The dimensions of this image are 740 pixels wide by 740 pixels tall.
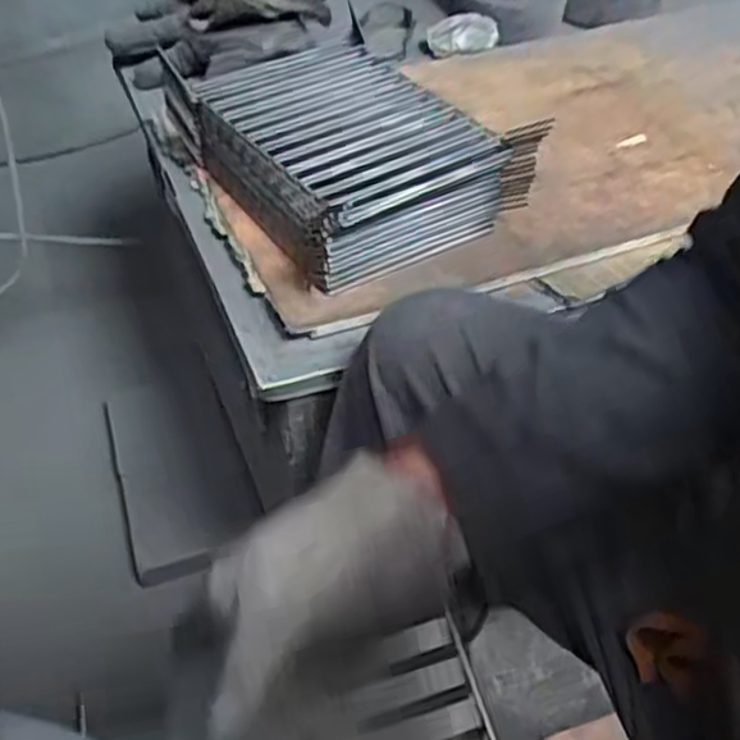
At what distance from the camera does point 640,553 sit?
0.466 metres

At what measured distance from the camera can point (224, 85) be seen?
2.532ft

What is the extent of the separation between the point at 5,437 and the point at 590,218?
881 mm

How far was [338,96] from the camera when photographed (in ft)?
2.551

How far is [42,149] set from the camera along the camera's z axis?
5.323 ft

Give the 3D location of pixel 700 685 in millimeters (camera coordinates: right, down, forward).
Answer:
(168, 160, 417)

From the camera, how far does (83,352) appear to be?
128.9cm

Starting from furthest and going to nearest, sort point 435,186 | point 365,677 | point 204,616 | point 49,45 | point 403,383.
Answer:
point 49,45
point 204,616
point 435,186
point 403,383
point 365,677

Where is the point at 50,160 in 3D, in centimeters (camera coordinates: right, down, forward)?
(-61.6, -40.4, 164.0)

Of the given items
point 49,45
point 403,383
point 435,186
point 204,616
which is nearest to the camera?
point 403,383

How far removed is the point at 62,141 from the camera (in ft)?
5.358

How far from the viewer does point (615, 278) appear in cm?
76.7

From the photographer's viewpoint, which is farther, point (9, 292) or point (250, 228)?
point (9, 292)

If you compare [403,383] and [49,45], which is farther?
[49,45]

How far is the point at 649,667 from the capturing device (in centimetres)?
48.0

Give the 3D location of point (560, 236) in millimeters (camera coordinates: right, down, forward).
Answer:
(176, -124, 773)

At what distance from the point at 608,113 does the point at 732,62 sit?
21.8cm

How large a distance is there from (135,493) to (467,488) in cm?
86.5

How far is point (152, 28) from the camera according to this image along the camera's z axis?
3.086ft

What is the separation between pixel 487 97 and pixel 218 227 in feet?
1.168

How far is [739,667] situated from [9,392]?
108.3cm

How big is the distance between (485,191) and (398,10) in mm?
438

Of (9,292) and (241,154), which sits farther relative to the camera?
(9,292)
